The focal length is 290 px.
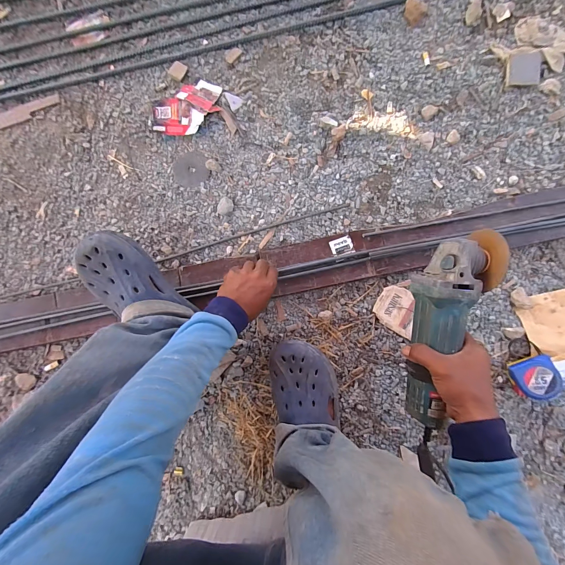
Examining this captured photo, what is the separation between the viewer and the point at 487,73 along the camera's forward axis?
57.0 centimetres

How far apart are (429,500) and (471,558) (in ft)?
0.107

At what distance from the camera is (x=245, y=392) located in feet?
1.752

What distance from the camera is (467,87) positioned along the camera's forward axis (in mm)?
573

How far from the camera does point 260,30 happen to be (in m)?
0.601

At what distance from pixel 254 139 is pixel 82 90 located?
38.4 centimetres

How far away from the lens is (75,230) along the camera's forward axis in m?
0.583

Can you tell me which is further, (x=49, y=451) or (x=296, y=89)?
(x=296, y=89)

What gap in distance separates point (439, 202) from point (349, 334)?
1.026 feet

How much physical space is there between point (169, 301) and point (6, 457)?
0.247m

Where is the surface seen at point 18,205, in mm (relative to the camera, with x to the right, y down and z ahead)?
(-543, -158, 593)

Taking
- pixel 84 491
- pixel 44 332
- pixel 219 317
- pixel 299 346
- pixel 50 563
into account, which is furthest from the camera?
pixel 44 332

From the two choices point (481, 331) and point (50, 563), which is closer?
point (50, 563)

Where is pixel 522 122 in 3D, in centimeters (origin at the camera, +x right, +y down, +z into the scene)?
(46.8, -31.2, 56.3)

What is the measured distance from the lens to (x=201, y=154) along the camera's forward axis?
58.5cm

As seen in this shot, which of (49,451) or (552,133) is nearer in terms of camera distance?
(49,451)

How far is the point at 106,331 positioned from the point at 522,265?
27.62 inches

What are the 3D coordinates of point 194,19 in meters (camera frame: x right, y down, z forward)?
(-0.186, -0.554, 0.609)

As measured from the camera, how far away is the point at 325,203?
0.567 metres

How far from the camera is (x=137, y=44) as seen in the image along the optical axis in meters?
0.612

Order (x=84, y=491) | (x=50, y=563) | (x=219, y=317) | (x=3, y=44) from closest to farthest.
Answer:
1. (x=50, y=563)
2. (x=84, y=491)
3. (x=219, y=317)
4. (x=3, y=44)

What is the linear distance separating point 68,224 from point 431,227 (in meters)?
0.711

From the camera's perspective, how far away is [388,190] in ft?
1.851
